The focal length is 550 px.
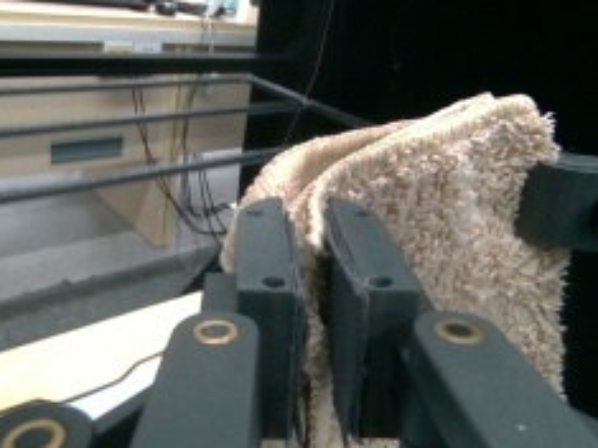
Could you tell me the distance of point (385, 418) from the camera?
0.268 feet

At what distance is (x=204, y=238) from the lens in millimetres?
1883

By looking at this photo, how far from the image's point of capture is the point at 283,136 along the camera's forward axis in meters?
1.469

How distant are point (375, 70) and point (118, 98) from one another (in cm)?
69.6

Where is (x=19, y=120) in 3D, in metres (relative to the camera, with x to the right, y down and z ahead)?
(-0.693, -0.255, 1.299)

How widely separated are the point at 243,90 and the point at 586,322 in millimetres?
1114

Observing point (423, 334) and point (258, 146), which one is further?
point (258, 146)

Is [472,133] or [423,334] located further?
[472,133]

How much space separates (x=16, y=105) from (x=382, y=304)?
1.426m

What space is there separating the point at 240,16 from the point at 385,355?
174.0 centimetres

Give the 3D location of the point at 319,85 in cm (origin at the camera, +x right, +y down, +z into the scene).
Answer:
(5.0, -36.4, 145.6)

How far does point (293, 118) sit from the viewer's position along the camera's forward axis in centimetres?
141.2

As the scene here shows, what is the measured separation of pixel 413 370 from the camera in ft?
0.231

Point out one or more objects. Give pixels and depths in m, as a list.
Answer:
- towel (454, 202): 0.155 m

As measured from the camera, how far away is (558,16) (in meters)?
1.138

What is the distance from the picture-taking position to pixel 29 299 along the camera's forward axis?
4.694 ft

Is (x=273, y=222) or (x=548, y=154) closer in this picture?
(x=273, y=222)

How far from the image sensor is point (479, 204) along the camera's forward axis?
6.48 inches
